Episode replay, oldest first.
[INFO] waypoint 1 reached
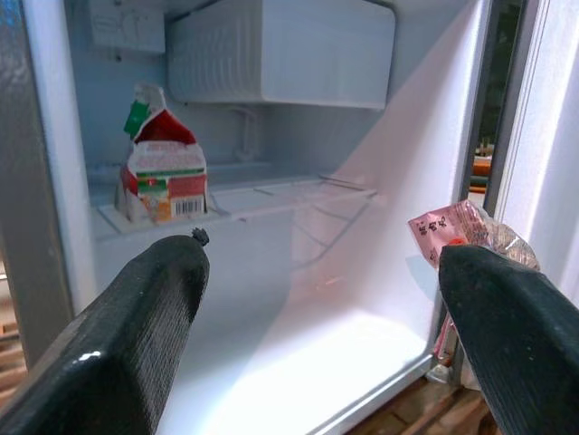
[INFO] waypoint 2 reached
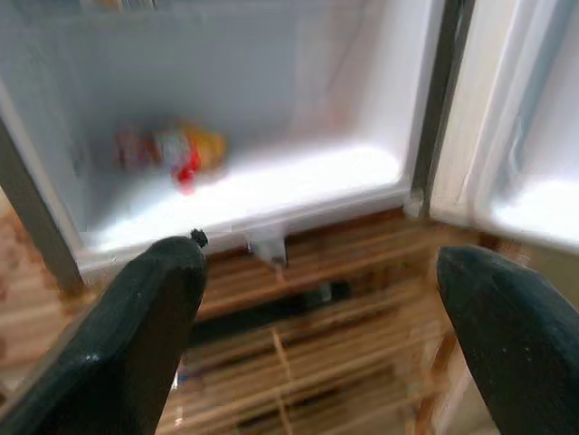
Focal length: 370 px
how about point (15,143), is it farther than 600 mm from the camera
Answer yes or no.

no

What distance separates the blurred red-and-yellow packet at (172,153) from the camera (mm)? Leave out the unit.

458

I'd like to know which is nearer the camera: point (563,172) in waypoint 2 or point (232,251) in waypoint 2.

point (563,172) in waypoint 2

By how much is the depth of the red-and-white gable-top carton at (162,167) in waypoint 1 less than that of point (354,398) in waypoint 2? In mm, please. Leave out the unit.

483

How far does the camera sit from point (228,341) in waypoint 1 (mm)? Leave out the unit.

456

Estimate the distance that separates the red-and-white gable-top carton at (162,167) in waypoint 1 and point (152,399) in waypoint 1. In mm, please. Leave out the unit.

284

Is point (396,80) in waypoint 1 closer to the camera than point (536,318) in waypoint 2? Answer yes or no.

no

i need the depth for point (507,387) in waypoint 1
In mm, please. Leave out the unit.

71

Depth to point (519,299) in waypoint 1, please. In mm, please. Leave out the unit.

68

